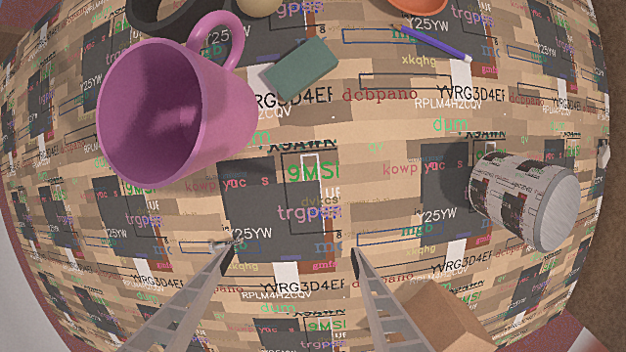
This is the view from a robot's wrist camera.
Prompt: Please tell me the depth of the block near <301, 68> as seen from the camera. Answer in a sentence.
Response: The depth of the block near <301, 68> is 18.8 centimetres.

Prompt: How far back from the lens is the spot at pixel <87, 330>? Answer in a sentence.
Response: The spot at pixel <87, 330> lies at roughly 31.2 centimetres from the camera.

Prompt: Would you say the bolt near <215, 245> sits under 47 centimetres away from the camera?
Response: yes

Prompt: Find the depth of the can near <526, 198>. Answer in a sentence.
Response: The camera sees the can near <526, 198> at a depth of 14.0 centimetres.

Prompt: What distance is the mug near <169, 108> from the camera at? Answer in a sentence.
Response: From the lens, the mug near <169, 108> is about 19.0 centimetres away.

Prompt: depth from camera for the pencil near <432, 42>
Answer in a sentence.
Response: The distance from the camera to the pencil near <432, 42> is 19.3 centimetres.

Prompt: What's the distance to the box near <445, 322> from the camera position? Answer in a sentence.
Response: The camera depth at the box near <445, 322> is 19.3 centimetres.

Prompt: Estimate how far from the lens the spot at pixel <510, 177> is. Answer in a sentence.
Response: The camera's distance to the spot at pixel <510, 177> comes out to 16.6 centimetres.

